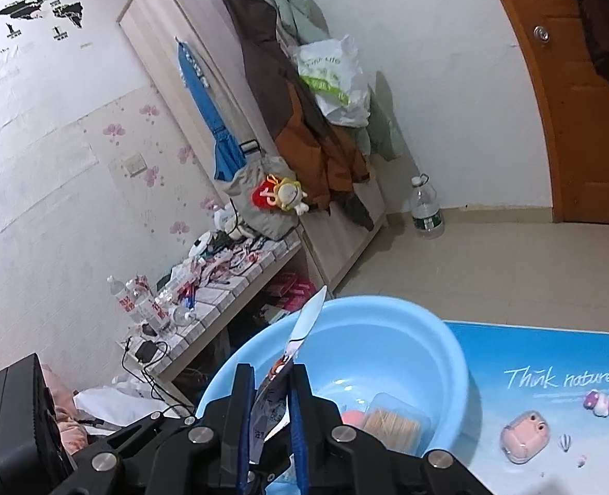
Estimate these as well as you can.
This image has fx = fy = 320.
- which nearer the spot at pixel (428, 117) or the packet at pixel (275, 390): the packet at pixel (275, 390)
- distance between the spot at pixel (285, 250) and the packet at pixel (275, 390): 1107 mm
- the spot at pixel (273, 453) distance from viewpoint: 133 mm
- camera-to-spot at pixel (108, 214) distance: 1095 mm
